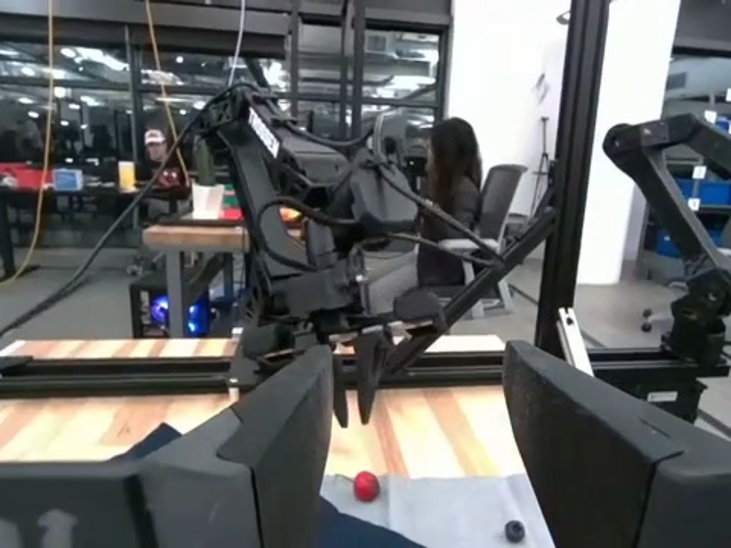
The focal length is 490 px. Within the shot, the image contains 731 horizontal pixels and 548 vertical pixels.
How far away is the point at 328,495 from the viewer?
0.427 m

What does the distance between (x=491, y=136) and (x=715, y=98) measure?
1.930 metres

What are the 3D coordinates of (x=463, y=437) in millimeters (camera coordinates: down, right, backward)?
(178, 107, -532)

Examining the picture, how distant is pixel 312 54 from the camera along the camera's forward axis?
4139 millimetres

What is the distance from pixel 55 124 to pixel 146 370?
13.341 feet

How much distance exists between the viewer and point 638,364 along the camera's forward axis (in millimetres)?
691

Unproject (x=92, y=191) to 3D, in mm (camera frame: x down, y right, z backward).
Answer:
(-577, -1900, -3431)

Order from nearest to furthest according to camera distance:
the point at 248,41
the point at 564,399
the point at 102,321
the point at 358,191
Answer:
the point at 564,399 → the point at 358,191 → the point at 102,321 → the point at 248,41

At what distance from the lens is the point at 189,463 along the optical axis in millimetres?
57

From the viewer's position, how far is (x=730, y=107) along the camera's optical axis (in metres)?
4.207

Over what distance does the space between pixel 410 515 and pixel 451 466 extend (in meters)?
0.086

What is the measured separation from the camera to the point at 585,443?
71mm

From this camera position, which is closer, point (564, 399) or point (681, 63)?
point (564, 399)

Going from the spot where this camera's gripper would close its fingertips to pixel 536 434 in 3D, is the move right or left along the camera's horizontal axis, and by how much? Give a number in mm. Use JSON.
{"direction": "right", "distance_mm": 19}

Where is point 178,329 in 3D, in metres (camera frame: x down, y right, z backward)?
(0.223, -0.749, -1.981)

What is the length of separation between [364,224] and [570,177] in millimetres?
323

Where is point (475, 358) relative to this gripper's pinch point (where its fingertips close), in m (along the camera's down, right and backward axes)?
(0.101, 0.147, -0.594)

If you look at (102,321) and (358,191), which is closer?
(358,191)

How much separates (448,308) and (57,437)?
459mm

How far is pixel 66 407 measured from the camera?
0.557 meters

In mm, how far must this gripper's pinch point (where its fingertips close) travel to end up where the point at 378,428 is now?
458

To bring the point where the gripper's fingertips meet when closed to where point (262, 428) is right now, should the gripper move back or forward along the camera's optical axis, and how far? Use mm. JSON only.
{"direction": "back", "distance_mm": 42}

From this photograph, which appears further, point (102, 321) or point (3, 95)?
point (3, 95)

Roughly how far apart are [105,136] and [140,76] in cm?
54.7

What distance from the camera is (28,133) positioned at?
3.799 metres

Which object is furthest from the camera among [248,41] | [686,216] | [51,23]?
[248,41]

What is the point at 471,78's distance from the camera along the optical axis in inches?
169.22
